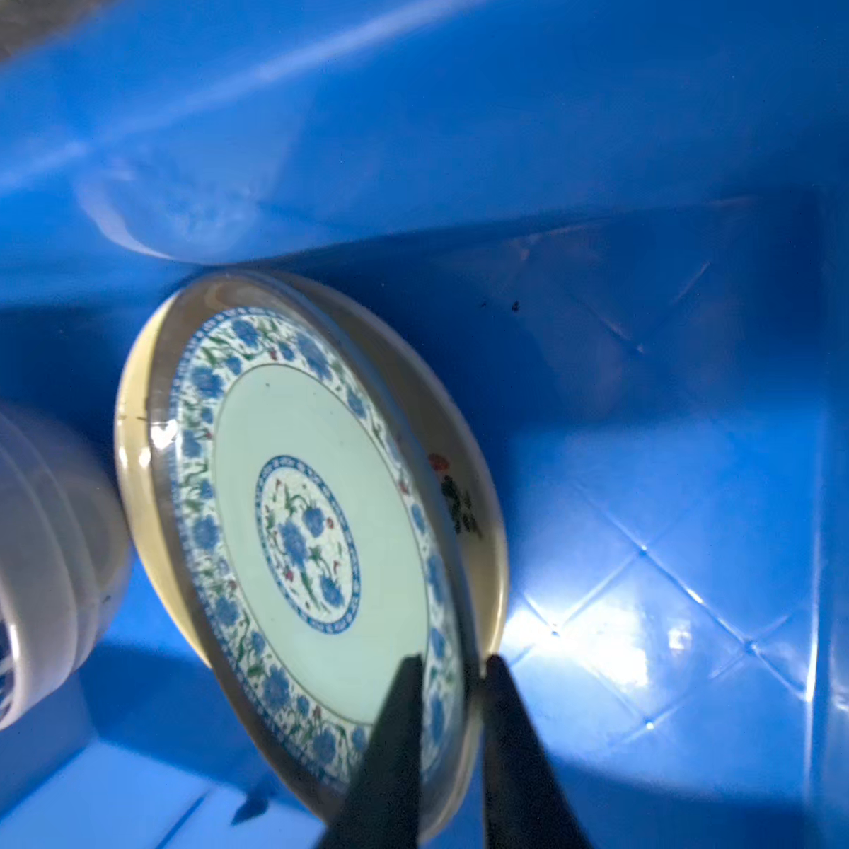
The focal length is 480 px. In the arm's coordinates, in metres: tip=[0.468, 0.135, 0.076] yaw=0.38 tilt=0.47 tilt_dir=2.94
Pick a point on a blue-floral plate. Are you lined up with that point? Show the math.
Blue-floral plate: at (310, 515)
Spot straight below the gripper: (449, 678)
Error right in the image ≈ -0.060 m
Error up in the image ≈ 0.009 m
Image right, in the arm's axes = (cos(yaw), sin(yaw)) = (cos(0.38), sin(0.38)) = (0.929, 0.371)
Image up, in the arm's axes = (-sin(yaw), cos(yaw)) = (-0.371, 0.929)
Move = error right × image right + error up × image up = -0.060 × (0.929, 0.371) + 0.009 × (-0.371, 0.929) = (-0.059, -0.014) m
Target = tip + move = (0.468, 0.135) + (-0.059, -0.014) = (0.409, 0.121) m
Length of the move = √((-0.059)² + (-0.014)²) = 0.061 m
Lined up (within 0.02 m)? 0.061 ≥ 0.02, so no
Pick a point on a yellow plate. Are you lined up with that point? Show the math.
Yellow plate: at (130, 455)
Spot straight below the gripper: (449, 678)
Error right in the image ≈ -0.134 m
Error up in the image ≈ 0.019 m
Image right, in the arm's axes = (cos(yaw), sin(yaw)) = (cos(0.38), sin(0.38)) = (0.929, 0.371)
Image up, in the arm's axes = (-sin(yaw), cos(yaw)) = (-0.371, 0.929)
Move = error right × image right + error up × image up = -0.134 × (0.929, 0.371) + 0.019 × (-0.371, 0.929) = (-0.132, -0.032) m
Target = tip + move = (0.468, 0.135) + (-0.132, -0.032) = (0.336, 0.103) m
Length of the move = √((-0.132)² + (-0.032)²) = 0.136 m
Lined up (within 0.02 m)? 0.136 ≥ 0.02, so no
